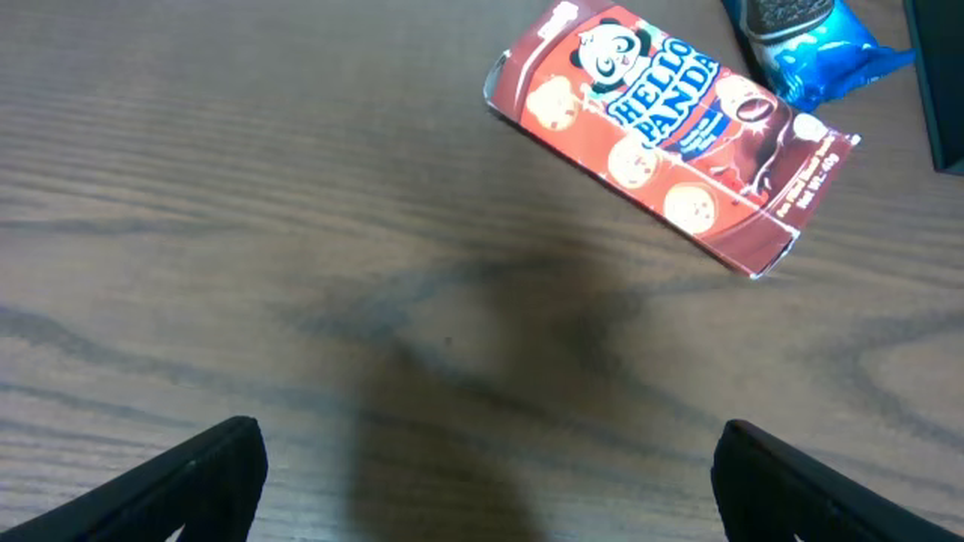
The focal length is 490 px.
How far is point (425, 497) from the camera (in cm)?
18.1
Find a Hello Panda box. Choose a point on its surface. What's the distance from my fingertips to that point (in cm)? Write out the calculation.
Where the fingertips would meet: at (481, 445), depth ≈ 9.5 cm
Hello Panda box: at (668, 125), depth ≈ 19.9 cm
Forward = object depth - fingertip depth = 19.9 - 9.5 = 10.4 cm
Right of the fingertips ≈ 7.5 cm
Down from the fingertips ≈ -9.4 cm
Distance = √(forward² + right² + down²) = √(10.4² + 7.5² + (-9.4)²) = 15.9 cm
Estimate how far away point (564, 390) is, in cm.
19.7
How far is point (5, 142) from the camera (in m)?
0.229
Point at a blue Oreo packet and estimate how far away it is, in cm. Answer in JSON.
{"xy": [821, 57], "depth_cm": 22.3}
